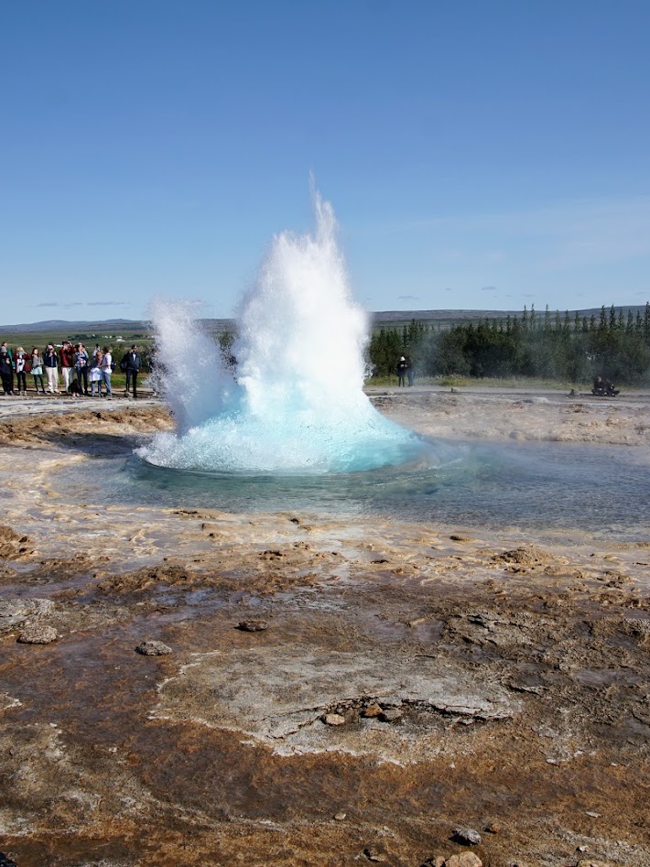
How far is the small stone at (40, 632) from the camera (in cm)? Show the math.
Edge pixels: (20, 633), (58, 635)
True span ≈ 23.9 cm
Span in the image = sqrt((58 - 20)^2 + (635 - 633)^2) = 38 px
Focal length ≈ 870 px
Depth = focal length * true span / span in the image = 870 * 23.9 / 38 = 547.2 cm
